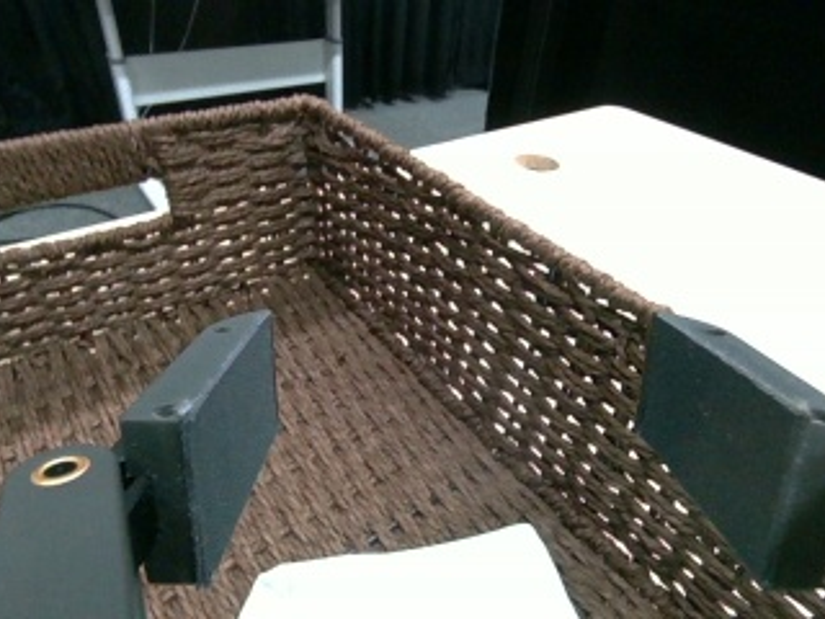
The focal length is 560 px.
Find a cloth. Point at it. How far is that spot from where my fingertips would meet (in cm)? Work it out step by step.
Where the fingertips would meet: pixel (457, 346), depth ≈ 11.4 cm
Cloth: pixel (406, 586), depth ≈ 21.1 cm
Forward = object depth - fingertip depth = 21.1 - 11.4 = 9.7 cm
Right of the fingertips ≈ -1.1 cm
Down from the fingertips ≈ 9.7 cm
Straight-line distance = sqrt(forward^2 + right^2 + down^2) = sqrt(9.7^2 + (-1.1)^2 + 9.7^2) = 13.8 cm
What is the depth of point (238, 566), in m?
0.222
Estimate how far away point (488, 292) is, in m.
0.245
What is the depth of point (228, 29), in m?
2.016
